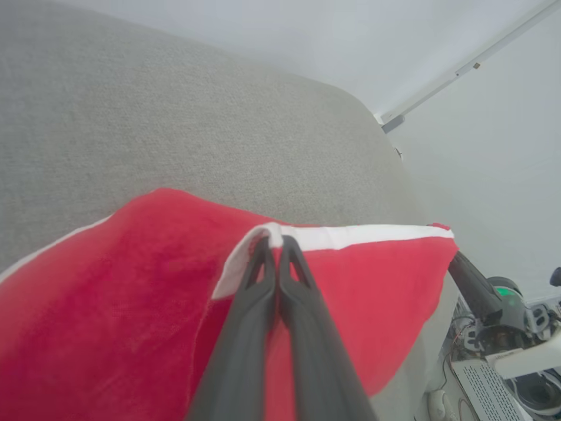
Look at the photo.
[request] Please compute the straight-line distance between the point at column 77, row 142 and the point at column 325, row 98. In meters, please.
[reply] Roughly 0.463 m
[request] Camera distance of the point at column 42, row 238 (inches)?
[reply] Roughly 5.4 in
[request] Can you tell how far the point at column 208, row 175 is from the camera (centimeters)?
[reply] Roughly 23.4 cm
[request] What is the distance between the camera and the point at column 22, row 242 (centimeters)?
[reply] Roughly 13.1 cm
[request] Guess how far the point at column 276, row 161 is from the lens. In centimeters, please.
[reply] Roughly 31.5 cm
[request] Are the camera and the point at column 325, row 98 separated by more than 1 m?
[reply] No
